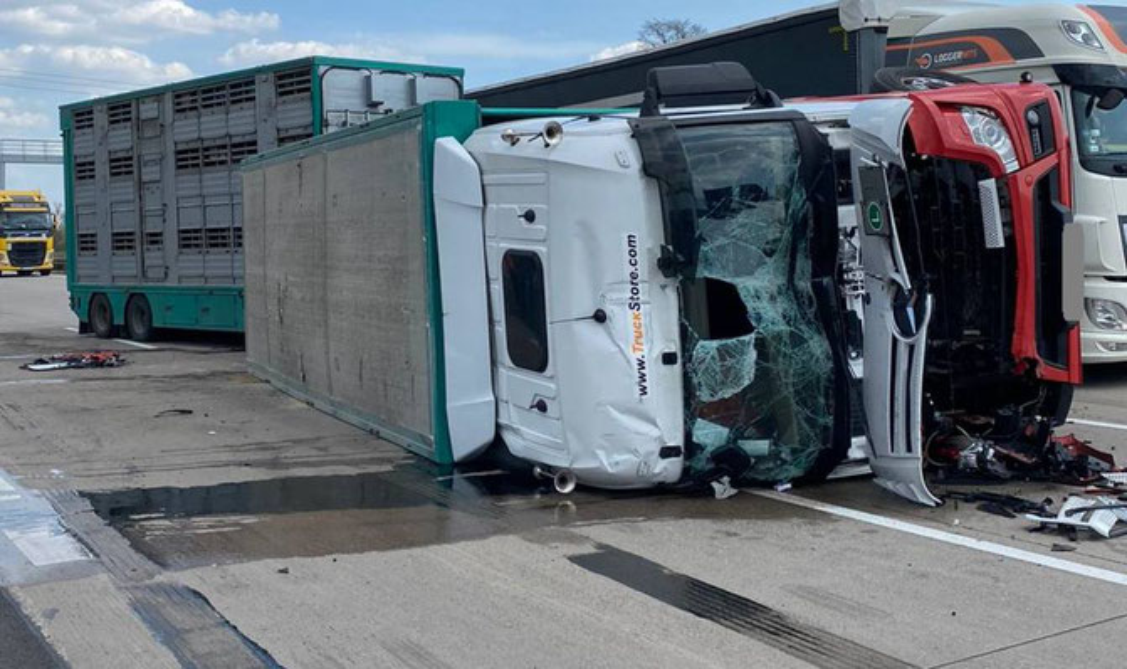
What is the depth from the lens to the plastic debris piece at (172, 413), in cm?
1131.6
